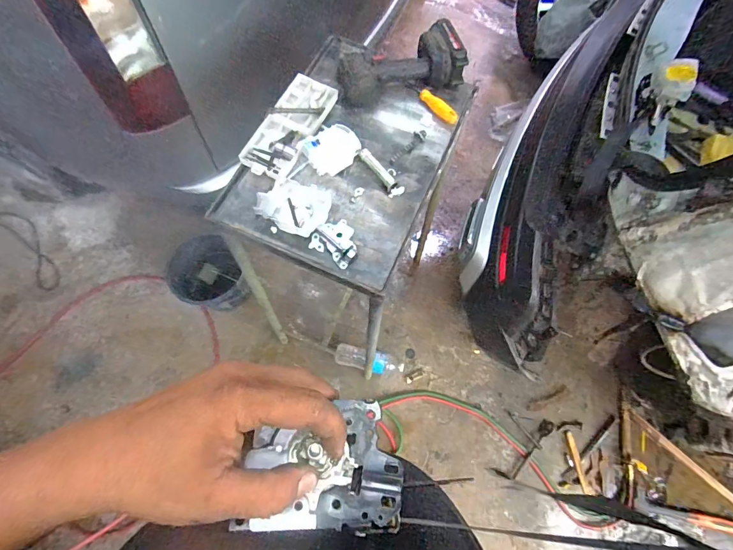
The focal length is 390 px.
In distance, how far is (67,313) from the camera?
1346 millimetres

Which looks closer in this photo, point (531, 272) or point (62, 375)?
point (531, 272)

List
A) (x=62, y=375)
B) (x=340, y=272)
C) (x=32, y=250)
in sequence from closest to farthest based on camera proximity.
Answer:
(x=340, y=272) → (x=62, y=375) → (x=32, y=250)

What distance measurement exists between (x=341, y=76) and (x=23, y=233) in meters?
1.57

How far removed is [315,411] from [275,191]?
0.49m

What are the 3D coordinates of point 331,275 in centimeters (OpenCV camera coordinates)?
(-5.6, 0.1, 62.7)

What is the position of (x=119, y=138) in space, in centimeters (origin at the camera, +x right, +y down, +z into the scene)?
(-93.8, -52.1, 147.8)

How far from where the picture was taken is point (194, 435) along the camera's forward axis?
8.52 inches

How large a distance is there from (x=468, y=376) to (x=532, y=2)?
1.65m

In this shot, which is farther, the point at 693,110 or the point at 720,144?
the point at 693,110

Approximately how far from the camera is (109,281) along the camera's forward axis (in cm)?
141.6

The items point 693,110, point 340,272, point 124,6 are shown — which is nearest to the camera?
point 340,272

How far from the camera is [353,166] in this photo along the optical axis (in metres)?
0.70

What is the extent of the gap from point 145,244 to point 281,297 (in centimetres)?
62.2

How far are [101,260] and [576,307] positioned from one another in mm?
1778

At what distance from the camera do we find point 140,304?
1421 millimetres

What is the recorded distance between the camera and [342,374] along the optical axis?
1.40 meters

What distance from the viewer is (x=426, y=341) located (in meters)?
1.42

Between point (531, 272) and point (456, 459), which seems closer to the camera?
point (531, 272)

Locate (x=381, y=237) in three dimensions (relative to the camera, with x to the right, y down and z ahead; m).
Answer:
(0.025, -0.062, 0.645)

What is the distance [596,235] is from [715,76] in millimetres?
692

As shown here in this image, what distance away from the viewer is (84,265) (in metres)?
1.40

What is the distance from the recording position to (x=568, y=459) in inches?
51.18
